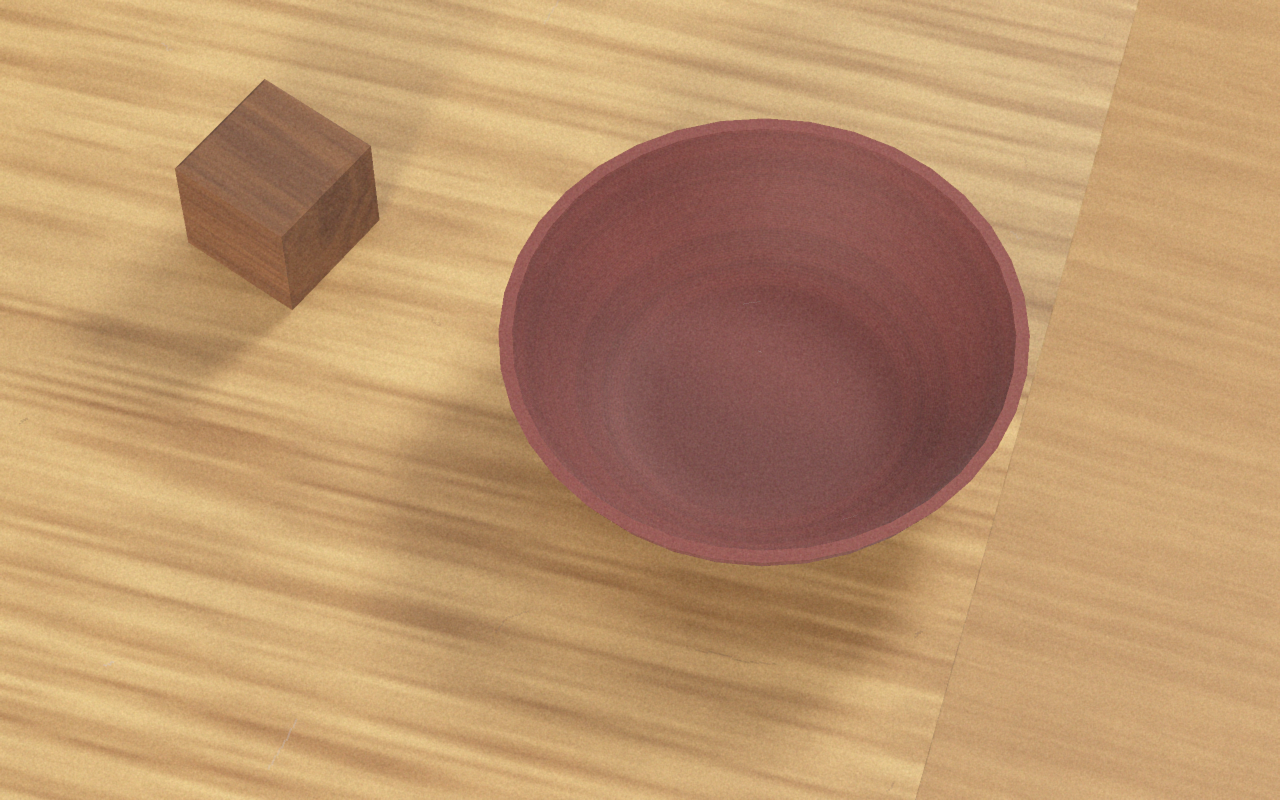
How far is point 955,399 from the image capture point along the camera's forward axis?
96.7 cm

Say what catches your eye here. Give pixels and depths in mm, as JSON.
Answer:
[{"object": "block", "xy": [278, 193], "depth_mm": 977}]

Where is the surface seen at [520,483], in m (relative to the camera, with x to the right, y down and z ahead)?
(-0.027, 0.019, 0.972)

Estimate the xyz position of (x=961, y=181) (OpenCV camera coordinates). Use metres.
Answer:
(0.075, -0.051, 1.015)

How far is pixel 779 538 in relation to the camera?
0.952 metres

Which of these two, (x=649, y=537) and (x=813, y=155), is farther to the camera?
(x=813, y=155)

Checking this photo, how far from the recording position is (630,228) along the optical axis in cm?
98.6

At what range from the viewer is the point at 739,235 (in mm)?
994

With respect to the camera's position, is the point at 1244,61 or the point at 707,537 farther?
the point at 1244,61

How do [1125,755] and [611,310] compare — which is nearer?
[611,310]

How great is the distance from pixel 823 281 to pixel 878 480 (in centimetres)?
5.4

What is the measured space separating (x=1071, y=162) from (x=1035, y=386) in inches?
35.65

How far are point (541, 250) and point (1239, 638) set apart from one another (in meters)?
0.932

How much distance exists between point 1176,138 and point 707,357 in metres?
1.037

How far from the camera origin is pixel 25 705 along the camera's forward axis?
944mm

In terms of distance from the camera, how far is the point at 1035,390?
1.917m

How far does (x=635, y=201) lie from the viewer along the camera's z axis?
38.78 inches

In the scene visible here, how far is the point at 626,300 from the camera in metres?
0.987
